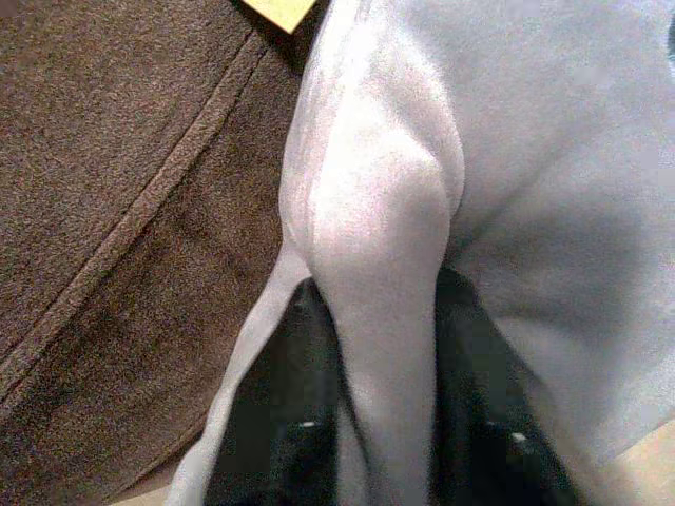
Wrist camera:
Could you check if the point at x=198, y=258 is closer to the camera than 200 millimetres? (Y/N)
Y
What's the range from the camera to the point at x=177, y=377? A rough figure will do.
~151 millimetres
Give me the depth of the point at x=389, y=39. A rough figure will do.
~74 millimetres
distance camera the point at x=604, y=289
A rough figure will do.
~86 millimetres
dist the point at x=604, y=289 to the point at x=403, y=32? A rough figure will do.
~63 millimetres
